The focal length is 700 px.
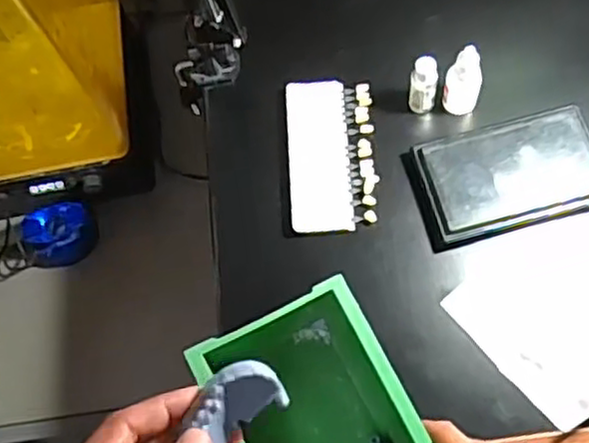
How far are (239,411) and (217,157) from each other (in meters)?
0.350

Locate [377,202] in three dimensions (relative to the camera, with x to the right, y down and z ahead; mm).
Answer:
(73, -17, 613)

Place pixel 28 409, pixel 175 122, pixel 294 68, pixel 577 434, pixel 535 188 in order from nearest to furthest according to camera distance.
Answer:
pixel 577 434 → pixel 535 188 → pixel 294 68 → pixel 28 409 → pixel 175 122

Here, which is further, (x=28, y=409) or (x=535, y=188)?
(x=28, y=409)

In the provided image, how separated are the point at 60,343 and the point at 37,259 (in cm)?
10.0

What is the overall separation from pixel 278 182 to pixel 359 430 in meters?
0.253

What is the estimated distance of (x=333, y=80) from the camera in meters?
0.663

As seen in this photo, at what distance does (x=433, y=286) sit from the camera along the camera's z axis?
580 millimetres

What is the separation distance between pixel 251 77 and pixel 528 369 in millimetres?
362

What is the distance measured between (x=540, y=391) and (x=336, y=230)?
0.210 m

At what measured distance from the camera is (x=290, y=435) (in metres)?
0.460

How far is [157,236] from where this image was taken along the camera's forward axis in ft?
2.841

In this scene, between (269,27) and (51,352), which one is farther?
(51,352)

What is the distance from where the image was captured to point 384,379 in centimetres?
39.6

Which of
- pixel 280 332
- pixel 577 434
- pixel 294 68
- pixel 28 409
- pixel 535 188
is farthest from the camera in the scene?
pixel 28 409

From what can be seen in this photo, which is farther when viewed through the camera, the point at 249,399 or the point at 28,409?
the point at 28,409

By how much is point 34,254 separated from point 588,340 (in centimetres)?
60.2

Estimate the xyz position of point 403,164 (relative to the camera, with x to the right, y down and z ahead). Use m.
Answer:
(0.097, -0.051, 0.622)

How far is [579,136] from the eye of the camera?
597 millimetres

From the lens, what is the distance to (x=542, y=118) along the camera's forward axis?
61.3 cm

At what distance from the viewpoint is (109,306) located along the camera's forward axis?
83.6 centimetres

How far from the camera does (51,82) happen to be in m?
0.806

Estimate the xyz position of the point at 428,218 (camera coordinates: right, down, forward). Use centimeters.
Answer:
(11.5, -0.3, 59.7)
